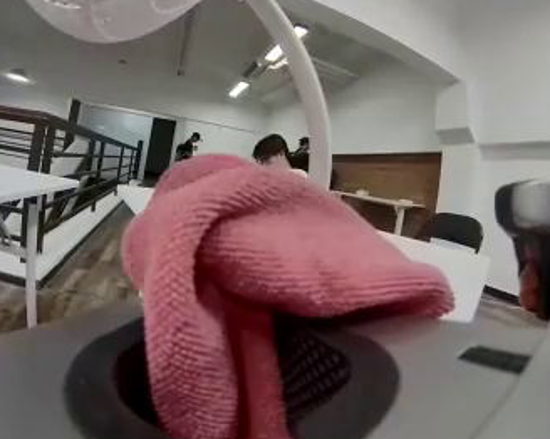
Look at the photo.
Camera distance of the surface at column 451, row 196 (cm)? Its depth is about 250.2 cm.
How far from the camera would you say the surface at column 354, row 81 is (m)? Somewhere near 3.875 m.
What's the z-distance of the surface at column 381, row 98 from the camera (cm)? 345.9 cm from the camera.
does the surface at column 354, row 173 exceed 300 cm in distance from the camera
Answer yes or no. Yes
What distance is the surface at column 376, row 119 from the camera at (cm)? It's about 358.7 cm away.
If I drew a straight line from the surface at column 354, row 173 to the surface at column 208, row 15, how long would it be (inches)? Straight line: 138.3 in.
